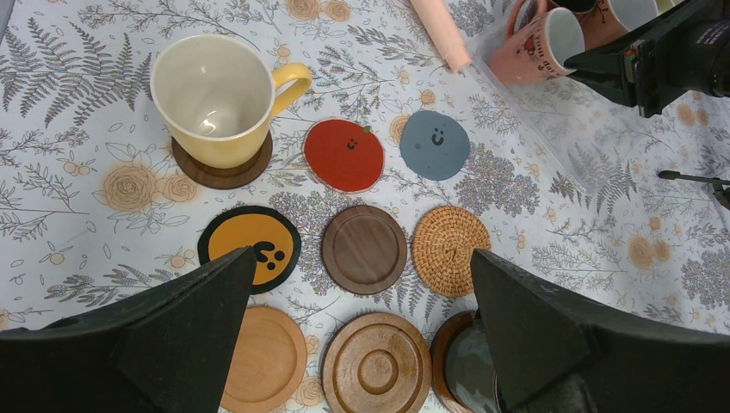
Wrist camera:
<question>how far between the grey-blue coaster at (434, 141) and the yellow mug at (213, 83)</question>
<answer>24.0 cm</answer>
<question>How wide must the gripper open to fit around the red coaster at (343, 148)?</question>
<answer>8.5 cm</answer>
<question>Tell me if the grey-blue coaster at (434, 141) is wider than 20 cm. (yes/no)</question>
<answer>No</answer>
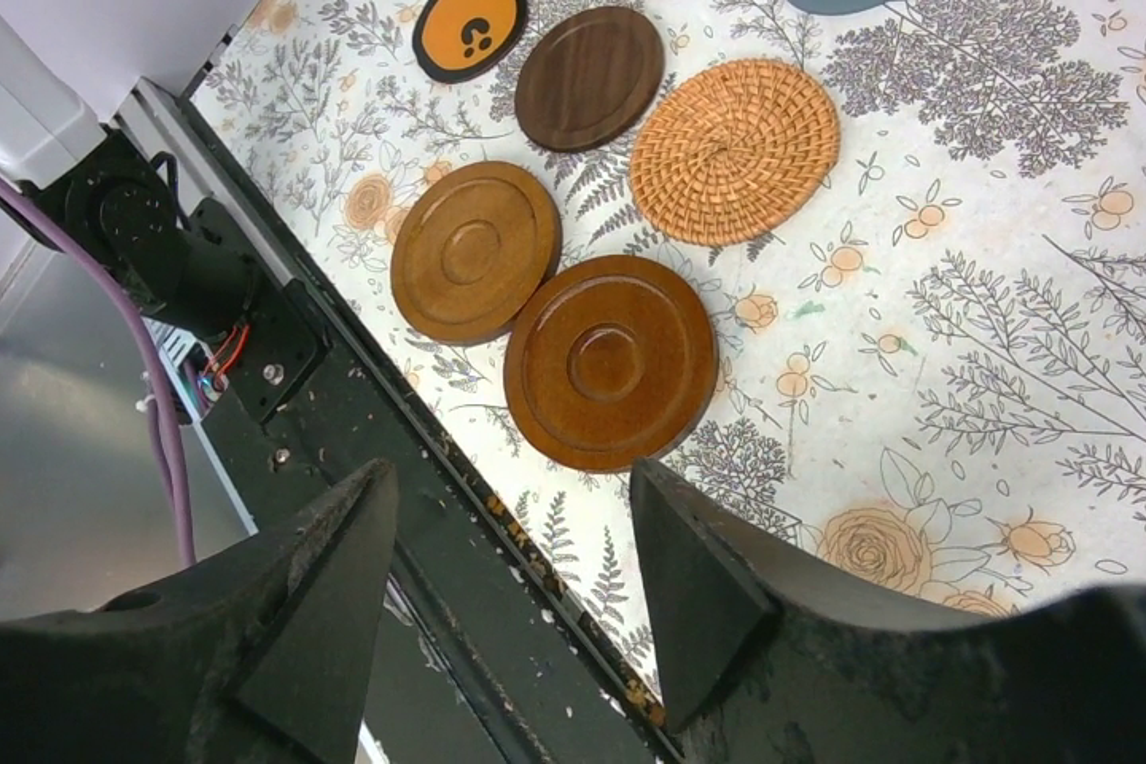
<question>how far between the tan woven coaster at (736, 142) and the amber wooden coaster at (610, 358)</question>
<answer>12.1 cm</answer>
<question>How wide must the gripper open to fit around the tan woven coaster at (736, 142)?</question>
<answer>9.8 cm</answer>
